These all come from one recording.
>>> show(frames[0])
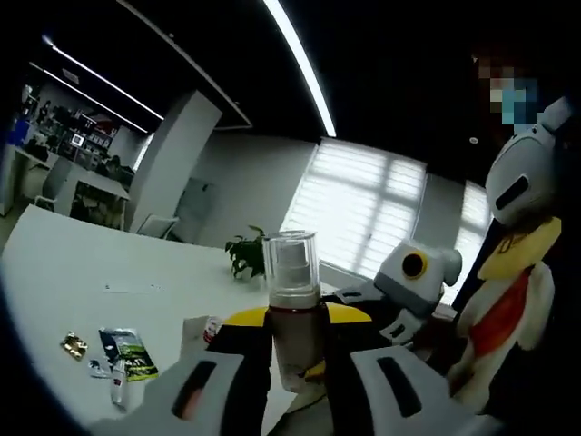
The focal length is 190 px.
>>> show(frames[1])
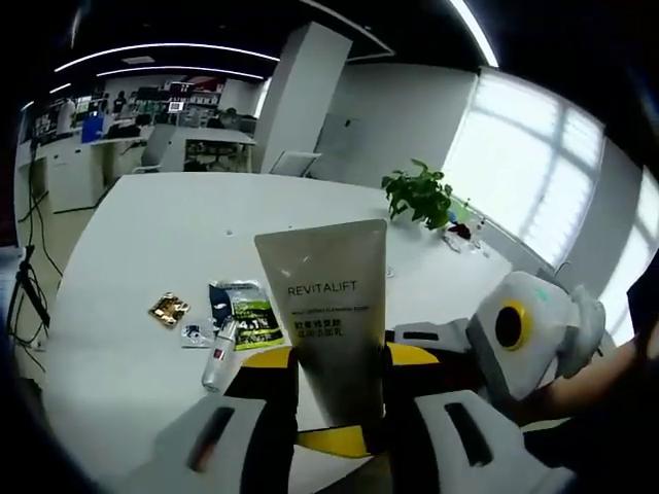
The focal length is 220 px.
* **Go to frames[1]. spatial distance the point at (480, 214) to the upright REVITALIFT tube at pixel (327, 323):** 249 centimeters
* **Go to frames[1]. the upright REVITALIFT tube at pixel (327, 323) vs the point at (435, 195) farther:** the point at (435, 195)
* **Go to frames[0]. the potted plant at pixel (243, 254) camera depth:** 110 centimeters
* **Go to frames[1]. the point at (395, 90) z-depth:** 248 centimeters
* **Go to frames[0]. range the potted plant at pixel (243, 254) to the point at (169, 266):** 45 centimeters
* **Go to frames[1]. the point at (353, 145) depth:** 318 centimeters
